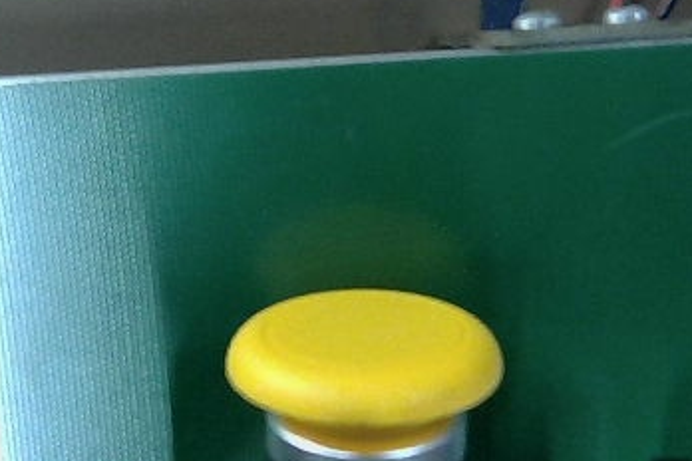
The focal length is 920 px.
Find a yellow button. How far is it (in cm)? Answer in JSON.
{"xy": [366, 370], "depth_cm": 13.0}
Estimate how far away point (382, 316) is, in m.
0.143
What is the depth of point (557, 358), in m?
0.153
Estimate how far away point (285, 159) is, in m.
0.149
